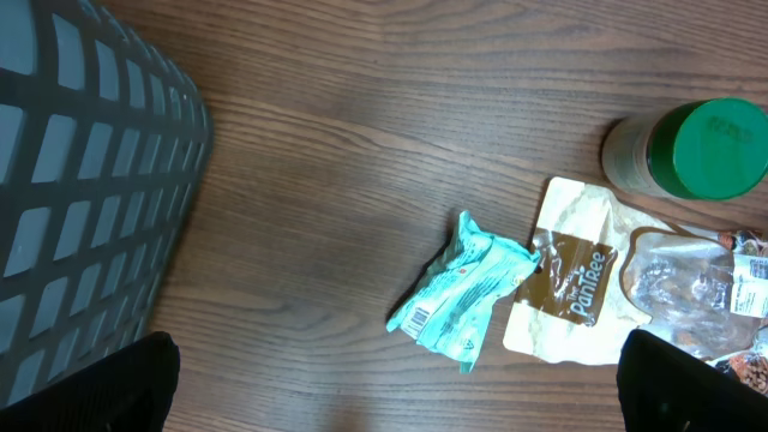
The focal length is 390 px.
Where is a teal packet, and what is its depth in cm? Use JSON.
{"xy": [484, 265], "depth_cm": 30.7}
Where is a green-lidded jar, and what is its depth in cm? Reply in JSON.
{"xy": [687, 151], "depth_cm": 24.7}
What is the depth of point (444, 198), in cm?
33.2
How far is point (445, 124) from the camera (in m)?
0.33
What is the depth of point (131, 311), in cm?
26.3
